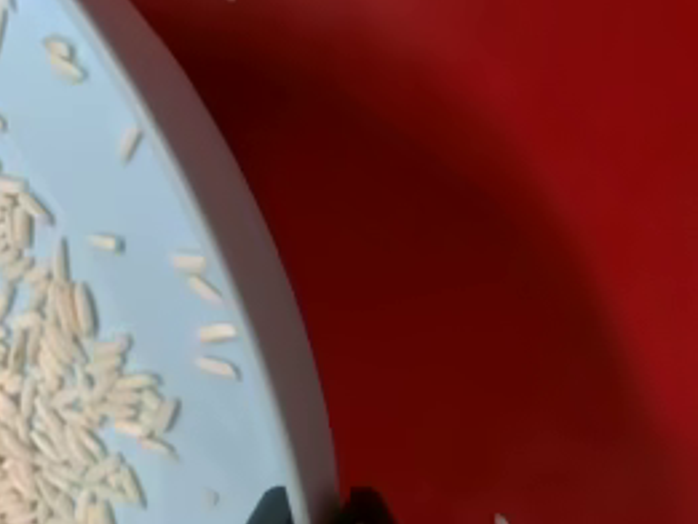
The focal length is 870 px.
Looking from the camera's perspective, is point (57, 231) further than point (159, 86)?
Yes

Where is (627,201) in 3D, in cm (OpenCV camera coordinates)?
(4.6, -1.0, 14.6)

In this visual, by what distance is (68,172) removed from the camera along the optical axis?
116 mm

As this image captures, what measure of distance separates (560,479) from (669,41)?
0.255 ft

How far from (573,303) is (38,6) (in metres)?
0.097

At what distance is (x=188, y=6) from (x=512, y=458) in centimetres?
9.9

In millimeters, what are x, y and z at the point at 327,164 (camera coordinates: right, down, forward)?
(-4, -17, 153)

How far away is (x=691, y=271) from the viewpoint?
0.479 feet

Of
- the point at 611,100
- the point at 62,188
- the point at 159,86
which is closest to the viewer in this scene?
the point at 159,86

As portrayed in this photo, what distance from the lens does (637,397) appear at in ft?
0.498

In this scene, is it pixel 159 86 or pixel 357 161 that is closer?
pixel 159 86

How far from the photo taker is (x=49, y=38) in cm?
11.1

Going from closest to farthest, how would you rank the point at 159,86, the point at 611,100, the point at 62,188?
the point at 159,86 < the point at 62,188 < the point at 611,100

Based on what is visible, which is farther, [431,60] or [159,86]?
[431,60]

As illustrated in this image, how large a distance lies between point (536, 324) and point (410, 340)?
0.073ft

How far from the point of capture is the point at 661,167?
14.3 centimetres

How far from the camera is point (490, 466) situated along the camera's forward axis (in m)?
0.159

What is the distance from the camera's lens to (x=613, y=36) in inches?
5.54

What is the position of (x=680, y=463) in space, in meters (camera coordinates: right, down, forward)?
(0.057, 0.035, 0.153)

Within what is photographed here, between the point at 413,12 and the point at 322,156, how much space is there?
0.029 meters

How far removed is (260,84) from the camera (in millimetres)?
153

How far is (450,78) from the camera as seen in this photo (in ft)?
0.481
